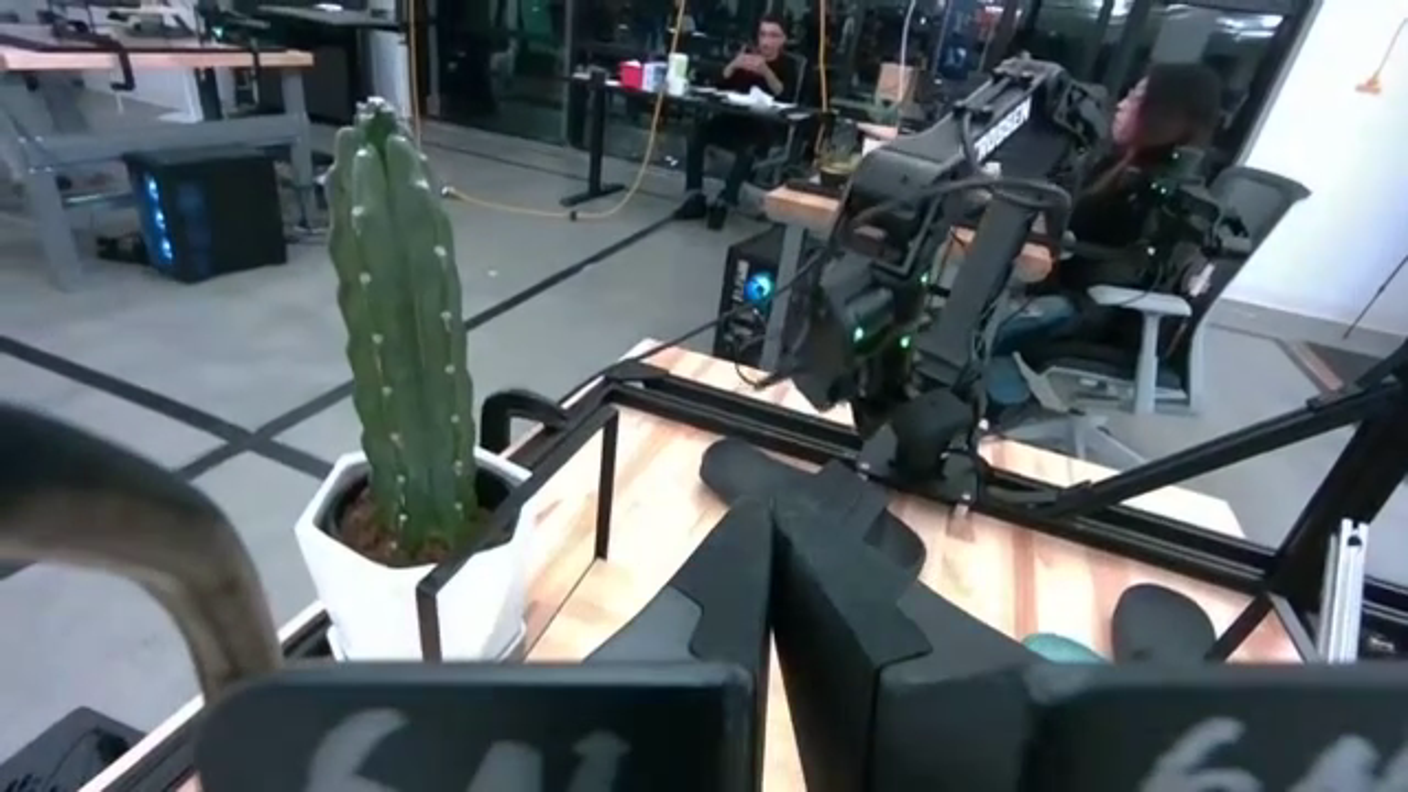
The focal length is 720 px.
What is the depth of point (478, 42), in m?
5.62
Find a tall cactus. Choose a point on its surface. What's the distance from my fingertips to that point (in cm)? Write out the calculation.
Where the fingertips would meet: at (774, 527), depth ≈ 11.0 cm
Tall cactus: at (388, 238), depth ≈ 35.8 cm
Ahead = object depth - fingertip depth = 35.8 - 11.0 = 24.8 cm
Right of the fingertips ≈ -17.2 cm
Down from the fingertips ≈ -10.2 cm
Straight-line distance = √(ahead² + right² + down²) = √(24.8² + (-17.2)² + (-10.2)²) = 31.9 cm
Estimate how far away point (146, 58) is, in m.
2.78
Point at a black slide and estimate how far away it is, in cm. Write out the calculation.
Pixel: (1160, 625)
Opposite edges: (1111, 624), (1208, 621)
Size in pixels = √((1208 - 1111)² + (624 - 621)²) = 97 px
Real size ≈ 8.1 cm
Distance = focal length × real size / size in pixels = 720 × 8.1 / 97 = 60.1 cm
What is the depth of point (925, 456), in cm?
77.0
